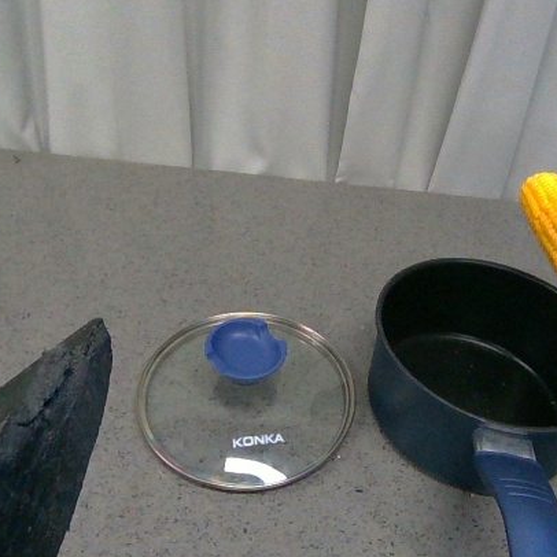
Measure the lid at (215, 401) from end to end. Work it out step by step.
True size ≈ 16.5 cm
Endpoints: (139, 401), (354, 401)
Size in pixels = 354 − 139 = 215 px
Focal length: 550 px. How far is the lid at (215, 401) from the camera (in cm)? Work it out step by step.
Depth = focal length × true size / size in pixels = 550 × 16.5 / 215 = 42.2 cm
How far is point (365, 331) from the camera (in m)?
0.502
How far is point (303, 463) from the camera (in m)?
0.381
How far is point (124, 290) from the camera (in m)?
0.527
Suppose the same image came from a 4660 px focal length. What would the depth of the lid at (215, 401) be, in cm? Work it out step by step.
Depth = focal length × true size / size in pixels = 4660 × 16.5 / 215 = 357.6 cm
